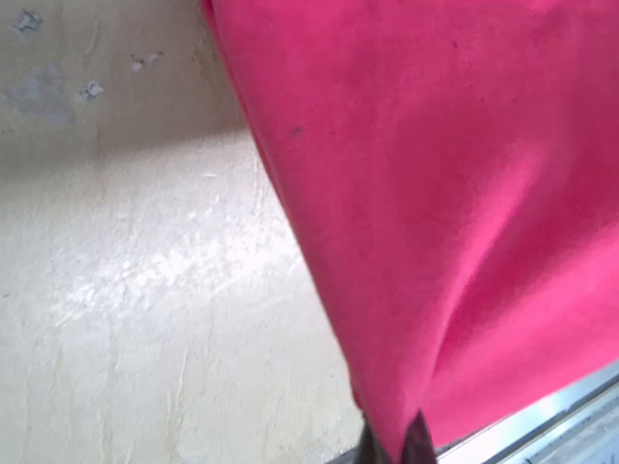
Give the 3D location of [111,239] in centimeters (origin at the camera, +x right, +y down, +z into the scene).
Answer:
(-6.5, 0.1, 17.4)

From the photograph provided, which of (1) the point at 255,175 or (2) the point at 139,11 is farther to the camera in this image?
(1) the point at 255,175

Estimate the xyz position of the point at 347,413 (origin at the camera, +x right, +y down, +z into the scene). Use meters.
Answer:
(0.020, 0.079, 0.234)

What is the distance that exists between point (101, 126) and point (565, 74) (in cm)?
14.9

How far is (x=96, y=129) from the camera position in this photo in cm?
16.2

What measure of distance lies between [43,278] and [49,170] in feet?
0.11

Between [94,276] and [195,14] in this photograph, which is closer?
[195,14]

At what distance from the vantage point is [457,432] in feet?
0.36

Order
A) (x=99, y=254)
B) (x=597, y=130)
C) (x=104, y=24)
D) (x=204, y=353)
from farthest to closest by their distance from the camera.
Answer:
(x=204, y=353)
(x=99, y=254)
(x=104, y=24)
(x=597, y=130)

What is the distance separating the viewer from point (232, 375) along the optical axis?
207mm

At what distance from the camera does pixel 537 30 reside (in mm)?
137

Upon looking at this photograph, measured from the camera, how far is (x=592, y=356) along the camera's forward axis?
0.376 feet

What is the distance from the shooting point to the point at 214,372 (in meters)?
0.20

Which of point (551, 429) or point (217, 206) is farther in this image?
point (551, 429)

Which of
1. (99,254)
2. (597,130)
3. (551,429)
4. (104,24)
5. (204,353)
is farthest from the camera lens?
(551,429)

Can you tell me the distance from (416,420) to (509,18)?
11.9 cm

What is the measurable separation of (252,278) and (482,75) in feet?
0.38

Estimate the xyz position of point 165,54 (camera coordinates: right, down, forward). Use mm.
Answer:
(-46, -56, 159)

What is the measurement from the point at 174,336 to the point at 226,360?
2.3cm

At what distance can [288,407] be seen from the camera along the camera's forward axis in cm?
22.1

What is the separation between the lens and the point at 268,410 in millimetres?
218

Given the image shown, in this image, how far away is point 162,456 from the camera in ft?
0.68

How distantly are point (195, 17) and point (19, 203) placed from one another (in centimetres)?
7.7
